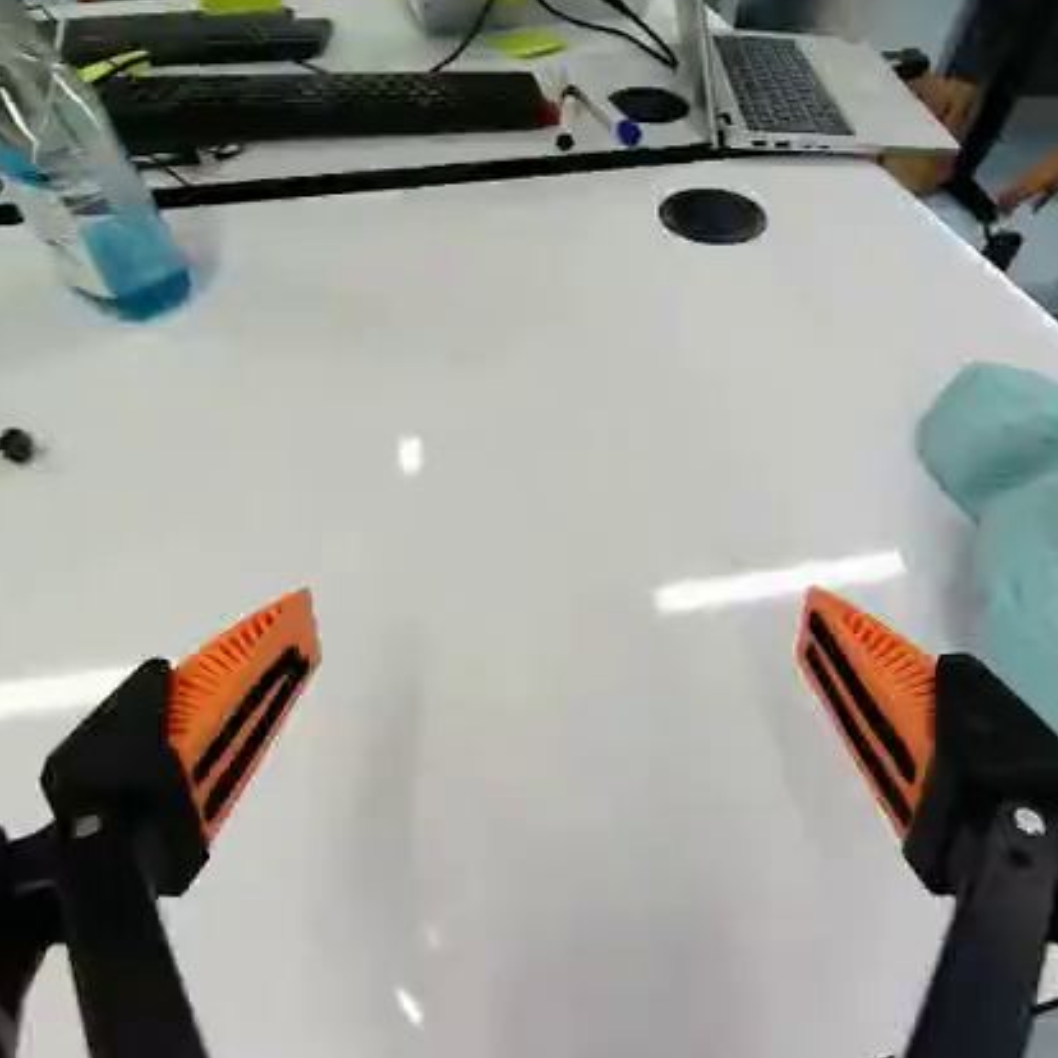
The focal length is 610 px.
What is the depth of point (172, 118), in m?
0.568
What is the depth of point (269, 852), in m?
0.219
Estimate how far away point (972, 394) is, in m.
0.322
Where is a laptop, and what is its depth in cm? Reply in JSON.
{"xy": [790, 90], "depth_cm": 64.3}
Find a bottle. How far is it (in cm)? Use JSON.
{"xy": [24, 106], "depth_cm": 32.3}
